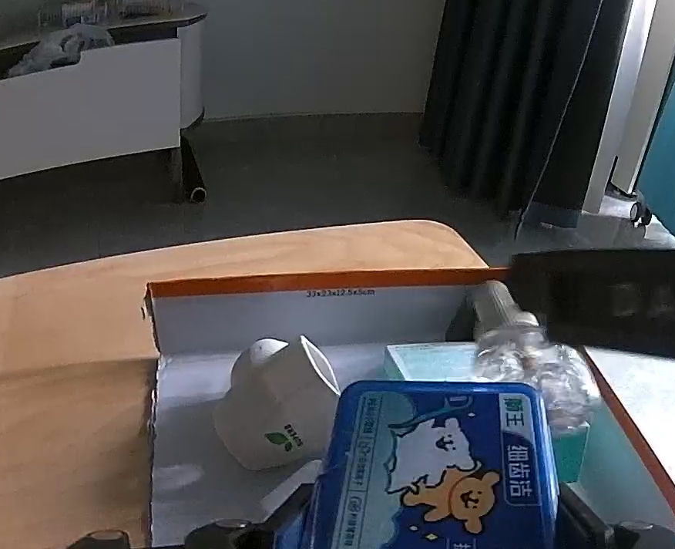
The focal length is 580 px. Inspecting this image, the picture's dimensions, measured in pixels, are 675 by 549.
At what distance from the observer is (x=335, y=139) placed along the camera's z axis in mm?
1618

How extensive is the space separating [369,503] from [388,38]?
5.196 feet

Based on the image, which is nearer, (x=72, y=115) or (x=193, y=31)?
(x=72, y=115)

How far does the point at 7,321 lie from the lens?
13.46 inches

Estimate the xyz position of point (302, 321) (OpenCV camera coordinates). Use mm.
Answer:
(-20, 26, 321)

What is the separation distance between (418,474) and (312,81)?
1.558 m

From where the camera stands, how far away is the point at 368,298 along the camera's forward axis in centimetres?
32.2

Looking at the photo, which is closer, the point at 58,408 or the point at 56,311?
the point at 58,408

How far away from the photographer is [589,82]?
1.090 metres

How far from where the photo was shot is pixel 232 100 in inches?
60.57

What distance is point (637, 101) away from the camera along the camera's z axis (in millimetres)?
1425

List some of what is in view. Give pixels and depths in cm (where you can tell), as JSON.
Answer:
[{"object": "clear crinkled plastic bottle", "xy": [537, 371]}, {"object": "open cardboard box", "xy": [314, 310], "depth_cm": 31.9}, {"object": "teal carton", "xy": [438, 360], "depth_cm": 26.3}, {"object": "blue floss-pick box", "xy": [438, 519], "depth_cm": 11.4}, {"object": "white bottle", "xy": [273, 410], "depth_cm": 24.0}]

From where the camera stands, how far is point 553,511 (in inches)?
4.36

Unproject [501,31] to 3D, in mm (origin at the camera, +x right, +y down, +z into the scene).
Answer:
(352, -577, 1223)

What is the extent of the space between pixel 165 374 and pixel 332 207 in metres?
1.013

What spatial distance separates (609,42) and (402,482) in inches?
46.85

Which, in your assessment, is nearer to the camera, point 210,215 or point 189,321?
point 189,321

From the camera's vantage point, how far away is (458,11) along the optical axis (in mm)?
1380
